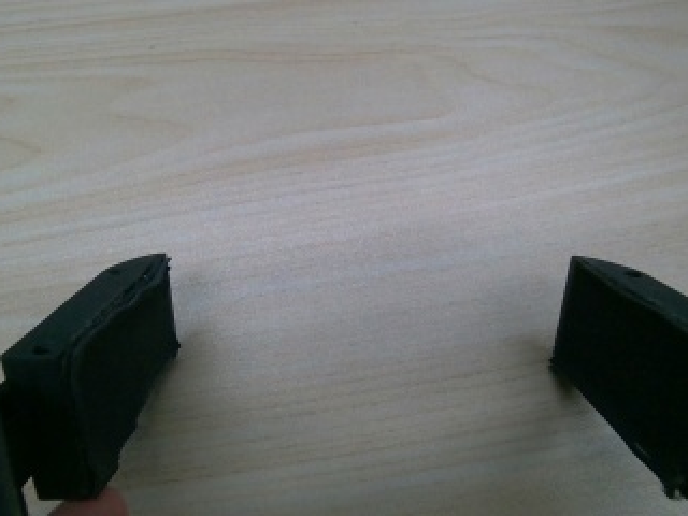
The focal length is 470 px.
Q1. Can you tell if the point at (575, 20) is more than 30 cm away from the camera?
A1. Nope

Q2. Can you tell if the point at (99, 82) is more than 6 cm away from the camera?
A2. Yep

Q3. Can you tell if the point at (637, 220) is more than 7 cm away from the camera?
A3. Yep

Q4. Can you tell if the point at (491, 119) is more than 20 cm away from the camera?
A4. Nope

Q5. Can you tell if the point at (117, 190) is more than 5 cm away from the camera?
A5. Yep

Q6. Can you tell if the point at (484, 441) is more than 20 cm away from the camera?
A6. Nope

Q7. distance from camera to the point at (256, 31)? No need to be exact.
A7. About 15 cm

